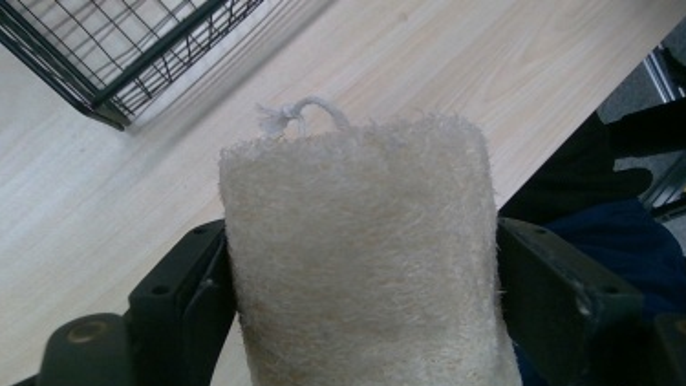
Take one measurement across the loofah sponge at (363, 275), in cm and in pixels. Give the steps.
True span ≈ 5.5 cm
Endpoints: (237, 294), (494, 256)
Span in pixels = √((494 − 237)² + (294 − 256)²) = 260 px
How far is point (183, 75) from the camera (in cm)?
21.9
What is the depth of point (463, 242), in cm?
7.7
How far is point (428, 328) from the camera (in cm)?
7.6
